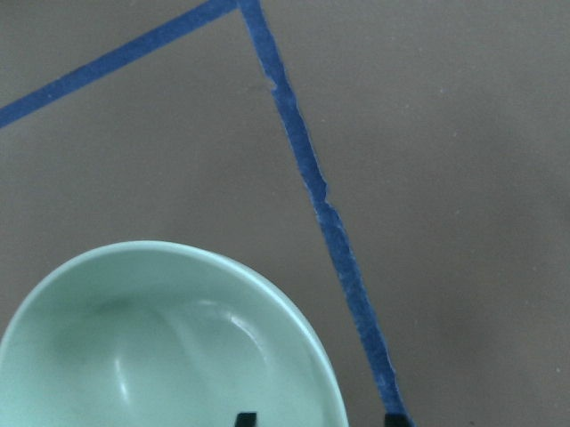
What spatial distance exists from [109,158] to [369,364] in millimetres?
158

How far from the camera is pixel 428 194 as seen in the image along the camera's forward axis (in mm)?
173

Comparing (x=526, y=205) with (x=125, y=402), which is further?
(x=125, y=402)

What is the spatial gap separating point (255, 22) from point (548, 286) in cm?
16.8

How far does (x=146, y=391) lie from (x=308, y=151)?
5.25 inches

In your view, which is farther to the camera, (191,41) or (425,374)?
(191,41)

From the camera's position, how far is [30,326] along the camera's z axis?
0.520 feet

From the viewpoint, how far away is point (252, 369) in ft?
0.598

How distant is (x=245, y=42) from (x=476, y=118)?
0.350ft

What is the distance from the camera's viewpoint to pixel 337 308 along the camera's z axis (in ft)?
0.598

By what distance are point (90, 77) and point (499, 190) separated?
200 millimetres

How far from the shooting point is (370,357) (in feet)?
0.588

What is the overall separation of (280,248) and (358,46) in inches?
3.75

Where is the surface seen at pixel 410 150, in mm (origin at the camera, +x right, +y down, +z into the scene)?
(53, -26, 175)

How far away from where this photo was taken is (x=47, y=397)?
0.171 metres

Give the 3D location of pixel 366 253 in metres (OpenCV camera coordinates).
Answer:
(0.035, 0.018, 0.179)

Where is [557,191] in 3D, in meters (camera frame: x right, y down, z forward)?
(0.108, -0.008, 0.163)

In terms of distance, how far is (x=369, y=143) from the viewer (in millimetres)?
178

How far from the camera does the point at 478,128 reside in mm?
169

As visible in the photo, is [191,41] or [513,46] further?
[191,41]

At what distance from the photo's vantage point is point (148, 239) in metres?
0.202
